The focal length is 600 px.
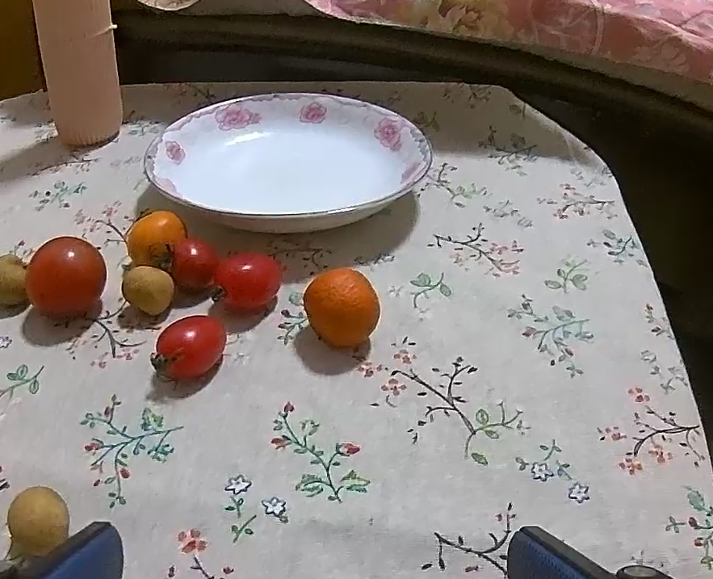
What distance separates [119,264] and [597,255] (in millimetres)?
287

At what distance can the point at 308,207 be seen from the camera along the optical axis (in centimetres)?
36.7

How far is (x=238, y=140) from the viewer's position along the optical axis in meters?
0.426

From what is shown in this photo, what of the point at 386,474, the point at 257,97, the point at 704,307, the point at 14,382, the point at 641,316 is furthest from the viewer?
the point at 704,307

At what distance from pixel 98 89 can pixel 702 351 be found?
2.385ft

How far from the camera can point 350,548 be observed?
20.2cm

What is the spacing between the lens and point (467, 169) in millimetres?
433

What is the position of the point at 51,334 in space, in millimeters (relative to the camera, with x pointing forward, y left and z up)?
(278, 154, -19)

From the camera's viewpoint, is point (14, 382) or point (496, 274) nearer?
point (14, 382)

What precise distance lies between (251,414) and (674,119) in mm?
425

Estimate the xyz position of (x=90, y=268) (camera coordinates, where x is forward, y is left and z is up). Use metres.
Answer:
(0.278, 0.130, 0.014)

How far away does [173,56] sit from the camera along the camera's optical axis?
478mm

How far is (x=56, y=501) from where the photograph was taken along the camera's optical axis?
0.190 metres

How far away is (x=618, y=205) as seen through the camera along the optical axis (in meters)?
0.409

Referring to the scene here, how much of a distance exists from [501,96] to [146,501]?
38.1 centimetres

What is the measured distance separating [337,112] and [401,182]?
10.2 centimetres

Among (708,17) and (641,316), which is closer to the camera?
(641,316)

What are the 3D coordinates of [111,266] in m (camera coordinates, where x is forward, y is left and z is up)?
(0.325, 0.139, 0.017)

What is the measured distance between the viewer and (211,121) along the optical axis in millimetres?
421

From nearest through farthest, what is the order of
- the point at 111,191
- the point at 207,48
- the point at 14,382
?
the point at 14,382 < the point at 111,191 < the point at 207,48

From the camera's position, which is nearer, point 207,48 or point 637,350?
point 637,350

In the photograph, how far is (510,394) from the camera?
264 mm

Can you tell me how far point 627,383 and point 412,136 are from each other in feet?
0.708
